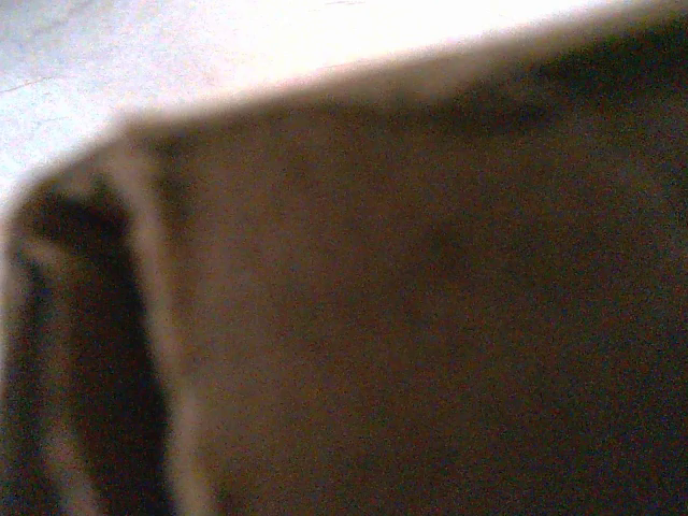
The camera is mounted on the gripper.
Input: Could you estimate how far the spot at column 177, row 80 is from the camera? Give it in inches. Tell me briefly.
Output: The spot at column 177, row 80 sits about 7.4 in away.
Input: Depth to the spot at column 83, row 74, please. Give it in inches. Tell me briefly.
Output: I'd say 6.9 in.
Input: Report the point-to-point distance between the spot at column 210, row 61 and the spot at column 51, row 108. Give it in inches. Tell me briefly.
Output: Approximately 2.8 in.
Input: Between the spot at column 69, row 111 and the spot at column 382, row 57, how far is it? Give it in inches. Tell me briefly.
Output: My estimate is 5.8 in.
